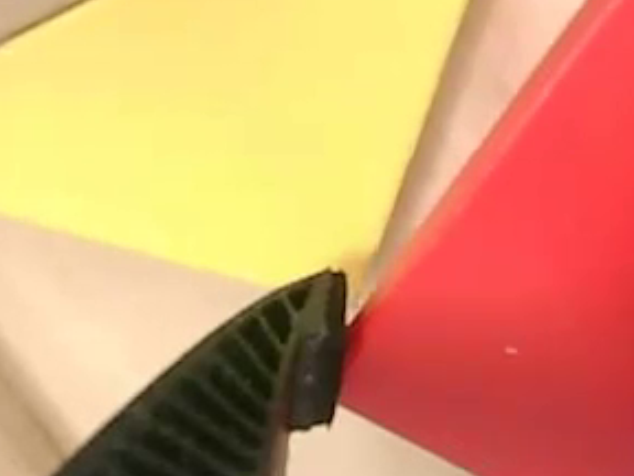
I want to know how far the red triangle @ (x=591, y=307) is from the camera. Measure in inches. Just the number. 4.3
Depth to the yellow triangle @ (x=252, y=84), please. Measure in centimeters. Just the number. 12.1
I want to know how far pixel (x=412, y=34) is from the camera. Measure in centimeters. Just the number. 11.8
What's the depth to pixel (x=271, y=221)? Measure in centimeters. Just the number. 12.8
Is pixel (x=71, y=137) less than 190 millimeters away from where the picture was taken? yes
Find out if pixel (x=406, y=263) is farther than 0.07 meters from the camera yes
